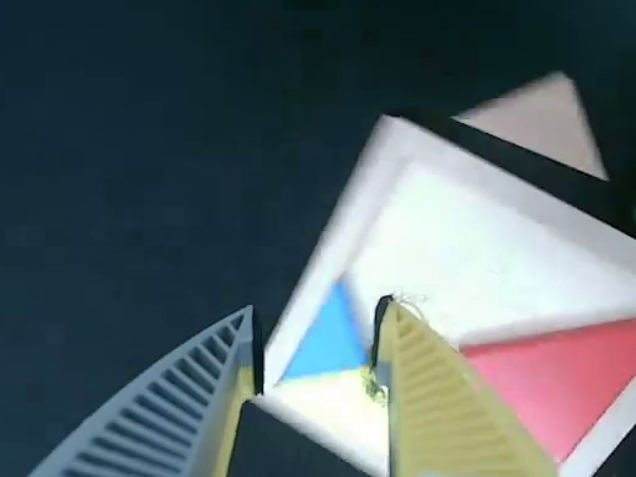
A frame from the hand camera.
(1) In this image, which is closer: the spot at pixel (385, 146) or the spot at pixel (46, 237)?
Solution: spot at pixel (385, 146)
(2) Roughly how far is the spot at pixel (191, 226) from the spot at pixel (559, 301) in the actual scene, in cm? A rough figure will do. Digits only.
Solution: 13
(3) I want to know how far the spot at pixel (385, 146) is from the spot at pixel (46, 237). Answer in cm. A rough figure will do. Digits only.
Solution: 14
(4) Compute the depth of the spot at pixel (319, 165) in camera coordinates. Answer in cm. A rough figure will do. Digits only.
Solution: 19
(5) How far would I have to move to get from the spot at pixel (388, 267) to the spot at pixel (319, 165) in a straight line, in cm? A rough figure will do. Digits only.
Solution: 4
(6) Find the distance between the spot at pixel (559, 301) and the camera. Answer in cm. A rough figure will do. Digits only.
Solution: 18
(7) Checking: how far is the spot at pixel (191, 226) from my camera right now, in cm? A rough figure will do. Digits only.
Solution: 21
